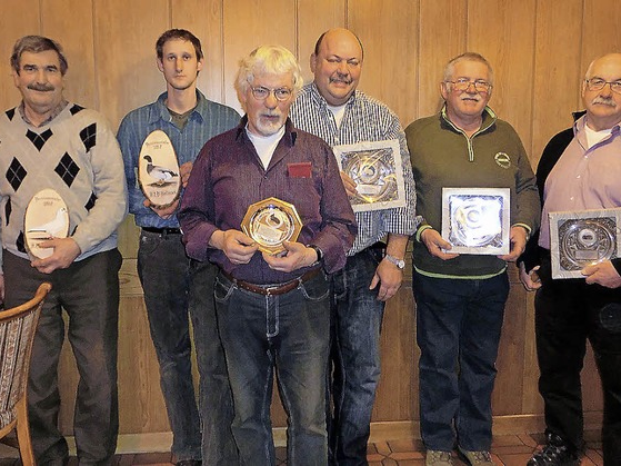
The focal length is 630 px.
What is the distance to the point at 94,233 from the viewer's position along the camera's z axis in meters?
2.42

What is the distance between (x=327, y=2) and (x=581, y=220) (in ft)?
4.83

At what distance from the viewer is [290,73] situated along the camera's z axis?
1.99m

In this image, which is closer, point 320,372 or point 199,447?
point 320,372

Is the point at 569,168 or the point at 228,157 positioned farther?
the point at 569,168

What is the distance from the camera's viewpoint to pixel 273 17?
2896 millimetres

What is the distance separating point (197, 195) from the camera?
208 centimetres

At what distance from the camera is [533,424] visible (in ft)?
10.6

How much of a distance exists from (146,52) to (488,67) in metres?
1.50

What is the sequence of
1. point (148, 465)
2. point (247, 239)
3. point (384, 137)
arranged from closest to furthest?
1. point (247, 239)
2. point (384, 137)
3. point (148, 465)

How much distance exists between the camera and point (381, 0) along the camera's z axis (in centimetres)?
294

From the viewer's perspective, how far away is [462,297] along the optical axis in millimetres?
2627

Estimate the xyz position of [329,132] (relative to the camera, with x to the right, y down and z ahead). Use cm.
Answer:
(7, -38, 240)

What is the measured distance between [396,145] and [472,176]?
38 cm

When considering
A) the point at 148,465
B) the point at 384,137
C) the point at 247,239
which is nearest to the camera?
the point at 247,239

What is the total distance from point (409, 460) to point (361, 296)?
99cm

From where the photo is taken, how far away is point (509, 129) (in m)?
2.71

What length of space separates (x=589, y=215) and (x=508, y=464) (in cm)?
122

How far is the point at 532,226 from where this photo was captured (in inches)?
103

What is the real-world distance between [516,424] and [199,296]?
1.81 metres

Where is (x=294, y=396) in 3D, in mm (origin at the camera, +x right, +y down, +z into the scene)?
(-51, 536, 2076)

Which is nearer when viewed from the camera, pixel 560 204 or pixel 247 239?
pixel 247 239

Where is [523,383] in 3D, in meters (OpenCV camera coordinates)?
(1.08, 0.76, 3.22)
